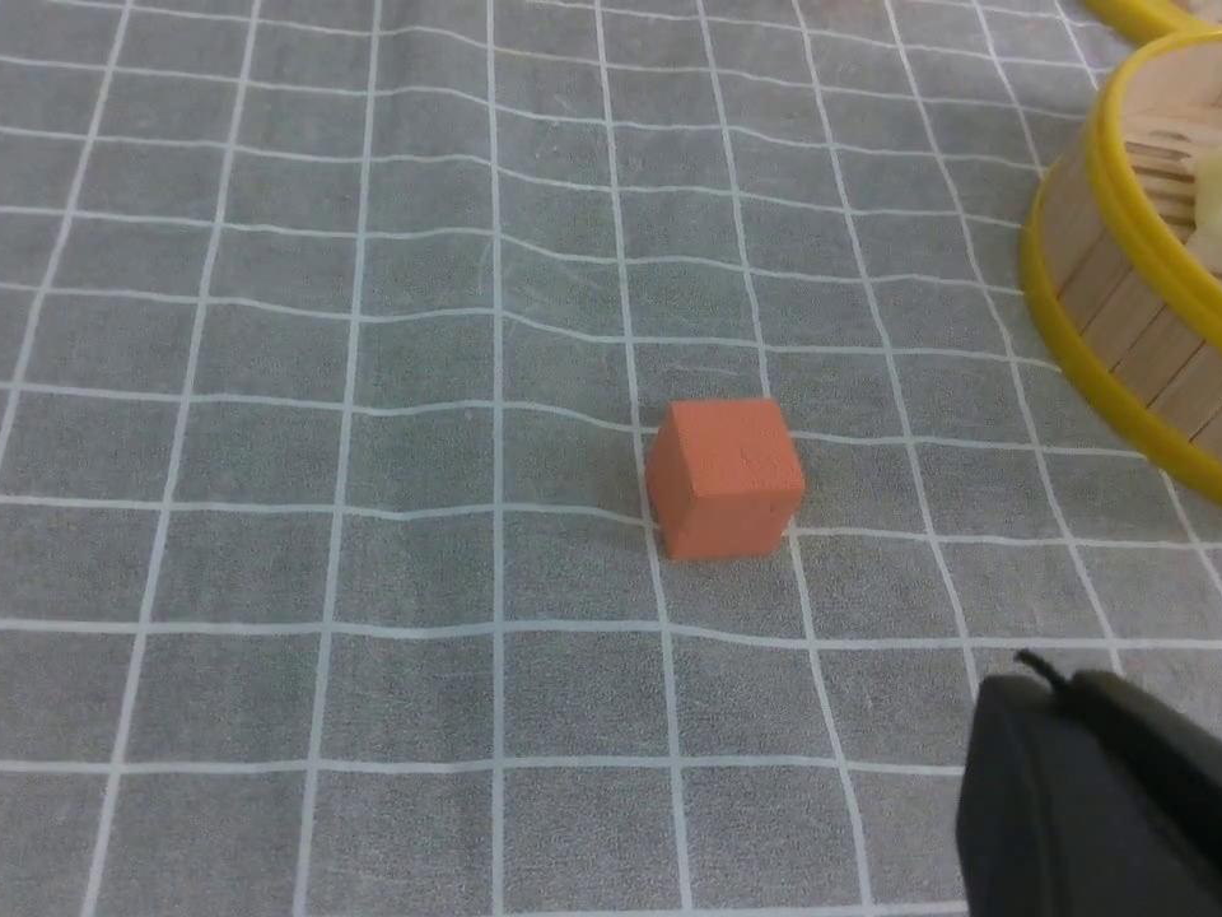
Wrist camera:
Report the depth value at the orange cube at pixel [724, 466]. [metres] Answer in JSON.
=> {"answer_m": 0.333}
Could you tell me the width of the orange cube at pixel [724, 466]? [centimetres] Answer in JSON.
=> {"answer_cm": 4.9}
